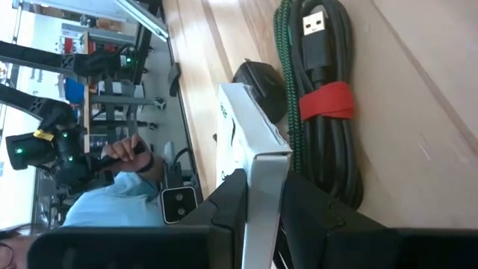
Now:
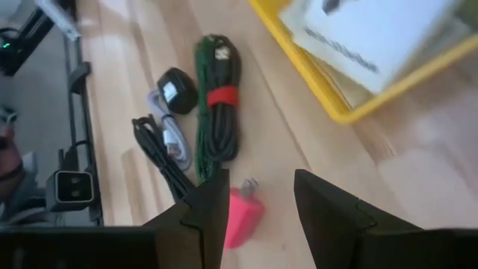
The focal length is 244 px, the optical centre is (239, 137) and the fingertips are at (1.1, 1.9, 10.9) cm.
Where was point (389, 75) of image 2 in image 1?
out of view
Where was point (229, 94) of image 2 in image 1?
[335, 100]
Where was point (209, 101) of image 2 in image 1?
[302, 111]
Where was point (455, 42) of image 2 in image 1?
out of view
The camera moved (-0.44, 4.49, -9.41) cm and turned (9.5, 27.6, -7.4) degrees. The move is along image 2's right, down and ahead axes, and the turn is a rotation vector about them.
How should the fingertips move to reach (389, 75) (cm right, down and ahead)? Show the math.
Same point in image 1: out of view, so can't triangulate
Depth by eye ≈ 14.6 cm
Right of the camera = (x - centre x) · depth / focal length = (389 - 239) · 14.6 / 244 = 9.0 cm
Down from the camera = (y - centre y) · depth / focal length = (75 - 137) · 14.6 / 244 = -3.7 cm
Offset = (right, down, depth) - fingertips = (9.0, -3.7, 14.6) - (1.1, 1.9, 10.9) = (7.9, -5.6, 3.7) cm
Would the fingertips close on that exact spot? no
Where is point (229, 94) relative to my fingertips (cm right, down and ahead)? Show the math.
Same point in image 1: (335, 100)
Lens distortion: small
Without the rotation = (335, 100) rotated by (-9.5, -27.6, 7.4) degrees = (214, 147)
Parallax in y = 147 - 94 = 53 px
Pixels from centre = 147 - 137 = 10 px
Depth = (focal length · move down - pixels from centre · move ahead) / parallax = (244 · 4.49 - 10 · (-9.41)) / 53 = (1095.56 - (-94.1)) / 53 = 1189.66 / 53 = 22.4 cm
Right of the camera = (x - centre x) · depth / focal length = (229 - 239) · 22.4 / 244 = -0.9 cm
Down from the camera = (y - centre y) · depth / focal length = (94 - 137) · 22.4 / 244 = -3.9 cm
Offset = (right, down, depth) - fingertips = (-0.9, -3.9, 22.4) - (1.1, 1.9, 10.9) = (-2.0, -5.8, 11.5) cm
Would the fingertips close on that exact spot? no
